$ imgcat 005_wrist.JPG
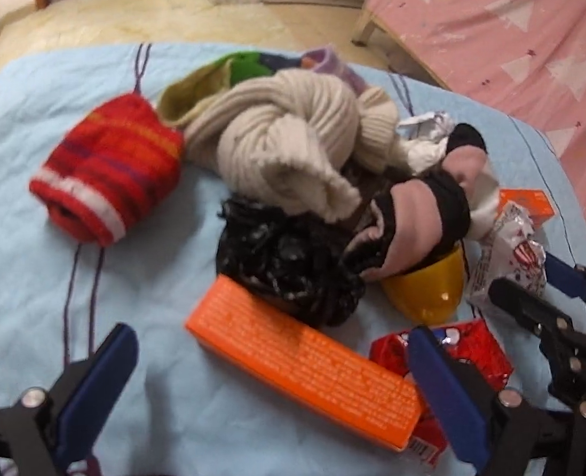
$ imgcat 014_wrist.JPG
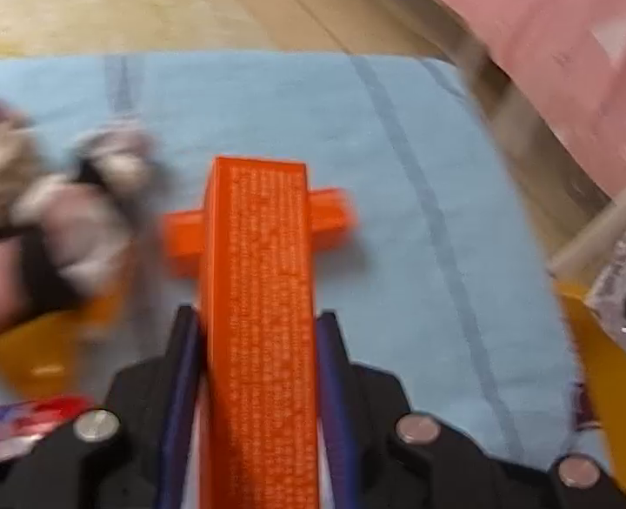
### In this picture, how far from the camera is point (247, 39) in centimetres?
146.2

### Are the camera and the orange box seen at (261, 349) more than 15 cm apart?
no

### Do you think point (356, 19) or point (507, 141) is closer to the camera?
point (507, 141)

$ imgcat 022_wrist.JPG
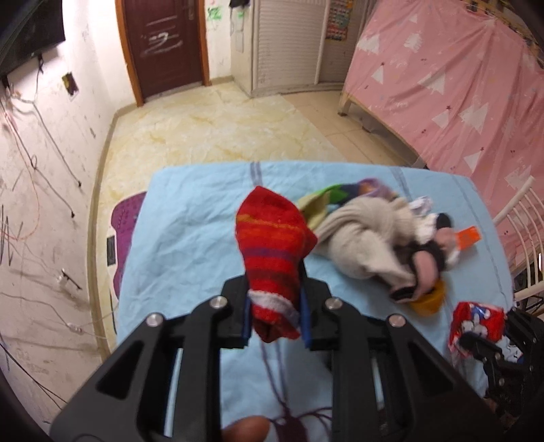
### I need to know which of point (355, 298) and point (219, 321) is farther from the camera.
point (355, 298)

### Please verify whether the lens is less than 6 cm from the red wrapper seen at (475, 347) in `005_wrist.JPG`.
no

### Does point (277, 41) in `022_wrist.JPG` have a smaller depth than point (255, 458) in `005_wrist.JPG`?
no

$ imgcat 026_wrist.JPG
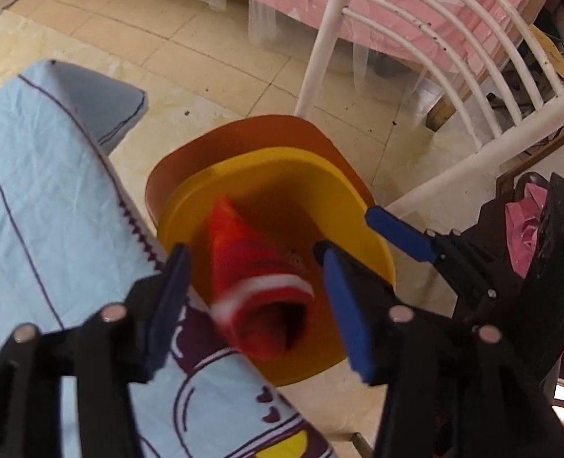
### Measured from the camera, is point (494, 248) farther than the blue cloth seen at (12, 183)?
yes

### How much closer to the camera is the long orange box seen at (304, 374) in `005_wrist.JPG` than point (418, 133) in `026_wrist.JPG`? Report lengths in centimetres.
110.9

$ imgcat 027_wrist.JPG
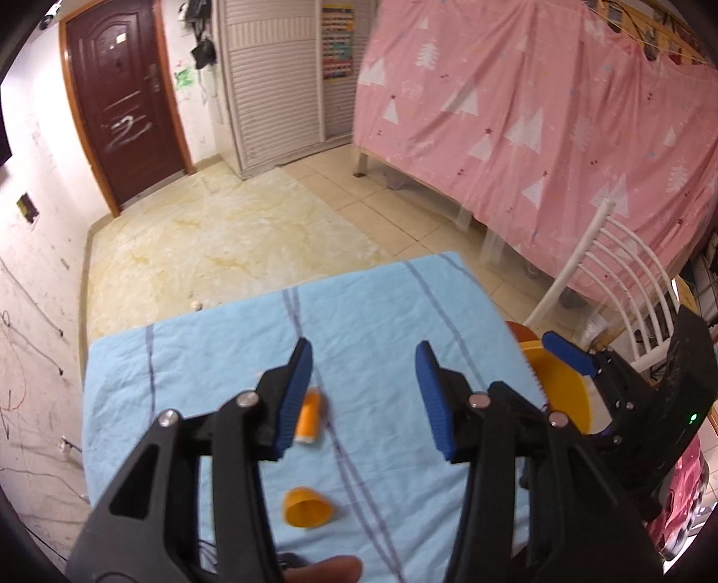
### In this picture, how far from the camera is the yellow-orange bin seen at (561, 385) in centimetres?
42.4

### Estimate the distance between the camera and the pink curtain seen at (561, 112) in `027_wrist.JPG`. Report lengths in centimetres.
79.1

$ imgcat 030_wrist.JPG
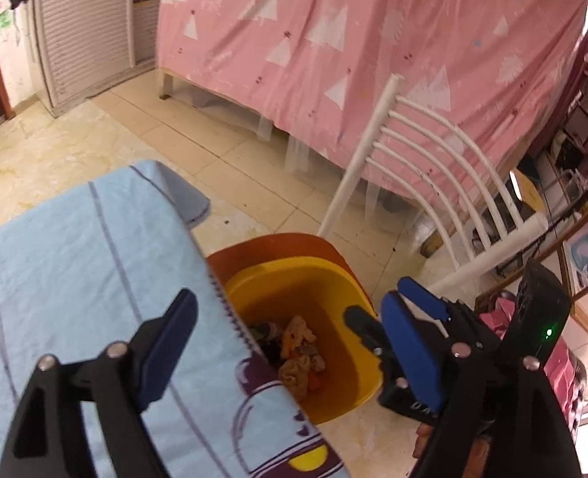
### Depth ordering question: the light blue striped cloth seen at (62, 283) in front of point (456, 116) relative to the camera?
yes

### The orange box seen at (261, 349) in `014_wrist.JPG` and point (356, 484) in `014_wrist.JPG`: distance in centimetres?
4.3

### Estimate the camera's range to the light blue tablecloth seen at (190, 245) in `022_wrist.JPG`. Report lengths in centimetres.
19.5

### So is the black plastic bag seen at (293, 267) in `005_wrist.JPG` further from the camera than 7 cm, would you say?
yes

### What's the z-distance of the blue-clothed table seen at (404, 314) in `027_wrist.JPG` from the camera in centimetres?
33.2

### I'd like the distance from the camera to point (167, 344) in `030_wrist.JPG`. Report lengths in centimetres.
8.2

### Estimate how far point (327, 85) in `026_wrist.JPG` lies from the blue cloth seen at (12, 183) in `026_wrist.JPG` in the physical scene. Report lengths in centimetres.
122.5

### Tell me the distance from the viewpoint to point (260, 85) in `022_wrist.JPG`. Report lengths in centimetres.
181.4

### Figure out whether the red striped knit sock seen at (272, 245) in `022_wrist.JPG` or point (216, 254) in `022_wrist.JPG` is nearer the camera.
red striped knit sock seen at (272, 245) in `022_wrist.JPG`

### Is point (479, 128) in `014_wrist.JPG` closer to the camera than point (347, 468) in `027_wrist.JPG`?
no

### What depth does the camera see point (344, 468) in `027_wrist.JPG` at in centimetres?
21.8

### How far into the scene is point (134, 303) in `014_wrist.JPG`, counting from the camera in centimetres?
24.5

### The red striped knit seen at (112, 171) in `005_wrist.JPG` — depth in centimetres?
12.2

